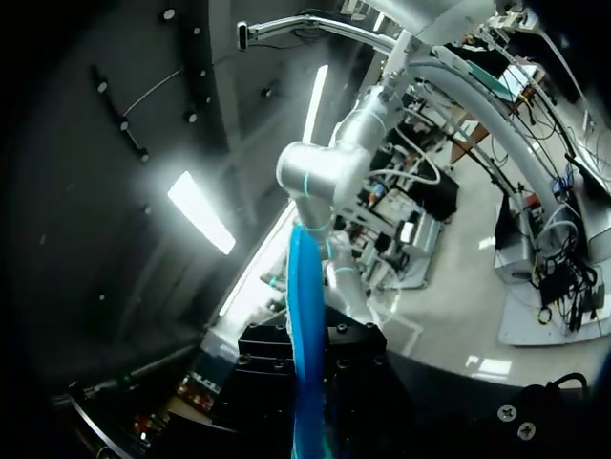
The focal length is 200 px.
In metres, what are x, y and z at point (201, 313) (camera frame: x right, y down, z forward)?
(-2.783, 1.990, 4.348)

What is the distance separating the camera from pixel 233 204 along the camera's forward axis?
3.538m

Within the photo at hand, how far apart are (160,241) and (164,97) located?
1.985 m

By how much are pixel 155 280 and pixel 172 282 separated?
0.453 meters

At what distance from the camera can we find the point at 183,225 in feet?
8.817

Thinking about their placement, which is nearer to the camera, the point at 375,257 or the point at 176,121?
the point at 176,121

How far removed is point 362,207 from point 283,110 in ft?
7.915

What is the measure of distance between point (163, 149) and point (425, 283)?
3035mm

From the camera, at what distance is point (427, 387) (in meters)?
0.305

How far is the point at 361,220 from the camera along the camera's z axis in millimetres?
2206

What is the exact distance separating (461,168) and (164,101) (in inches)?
133.53

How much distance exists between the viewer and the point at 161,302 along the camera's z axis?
9.417 feet

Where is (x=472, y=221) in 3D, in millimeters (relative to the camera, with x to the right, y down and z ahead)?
(1434, -122, 1376)

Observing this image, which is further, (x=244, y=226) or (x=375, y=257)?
(x=244, y=226)

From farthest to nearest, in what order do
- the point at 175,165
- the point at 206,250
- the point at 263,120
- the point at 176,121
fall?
1. the point at 206,250
2. the point at 263,120
3. the point at 175,165
4. the point at 176,121

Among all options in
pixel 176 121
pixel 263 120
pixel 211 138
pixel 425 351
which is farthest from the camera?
pixel 263 120

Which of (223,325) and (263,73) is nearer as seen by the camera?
(263,73)

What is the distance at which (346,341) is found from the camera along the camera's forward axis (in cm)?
7.5

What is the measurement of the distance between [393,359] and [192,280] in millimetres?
4083

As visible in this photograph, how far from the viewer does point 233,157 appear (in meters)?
2.709

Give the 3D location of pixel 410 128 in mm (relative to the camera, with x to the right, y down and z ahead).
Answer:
(1937, -2079, 3212)

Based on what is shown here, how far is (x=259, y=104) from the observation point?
2549 millimetres

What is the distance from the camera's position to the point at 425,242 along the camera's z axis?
173.8 cm
